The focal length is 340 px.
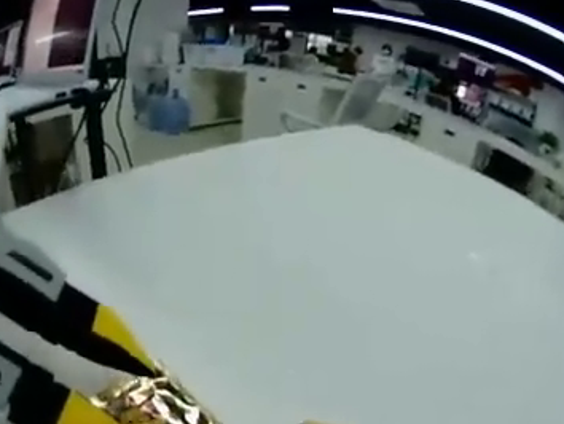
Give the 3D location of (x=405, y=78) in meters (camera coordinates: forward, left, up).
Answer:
(4.206, -1.751, 1.906)

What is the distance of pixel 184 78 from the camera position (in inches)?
126.56

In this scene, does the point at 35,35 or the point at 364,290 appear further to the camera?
the point at 35,35

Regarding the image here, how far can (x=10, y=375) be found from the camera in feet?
0.282

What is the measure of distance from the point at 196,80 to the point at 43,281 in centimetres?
356.8

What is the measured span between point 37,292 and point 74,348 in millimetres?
37

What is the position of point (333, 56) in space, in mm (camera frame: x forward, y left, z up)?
(4898, -887, 2496)

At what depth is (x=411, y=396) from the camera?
186 mm

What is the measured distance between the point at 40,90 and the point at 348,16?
5.313 meters

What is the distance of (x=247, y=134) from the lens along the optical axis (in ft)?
9.264

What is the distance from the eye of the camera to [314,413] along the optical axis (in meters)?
0.168

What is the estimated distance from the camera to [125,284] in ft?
0.795

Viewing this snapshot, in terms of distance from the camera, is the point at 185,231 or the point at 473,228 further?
the point at 473,228

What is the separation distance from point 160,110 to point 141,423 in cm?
347.5

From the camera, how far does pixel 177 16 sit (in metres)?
3.661

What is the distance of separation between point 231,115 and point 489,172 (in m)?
2.784

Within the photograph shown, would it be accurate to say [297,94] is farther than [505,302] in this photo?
Yes

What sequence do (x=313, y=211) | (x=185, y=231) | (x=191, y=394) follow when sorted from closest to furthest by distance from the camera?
(x=191, y=394) < (x=185, y=231) < (x=313, y=211)

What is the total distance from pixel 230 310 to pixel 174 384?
77 millimetres

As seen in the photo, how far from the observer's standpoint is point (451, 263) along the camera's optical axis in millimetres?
350

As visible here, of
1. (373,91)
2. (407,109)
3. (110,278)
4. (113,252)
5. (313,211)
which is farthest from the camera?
(407,109)

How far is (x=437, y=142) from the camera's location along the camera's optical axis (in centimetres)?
199.2

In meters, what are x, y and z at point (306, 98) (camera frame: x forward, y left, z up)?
(2.397, -0.202, 0.854)
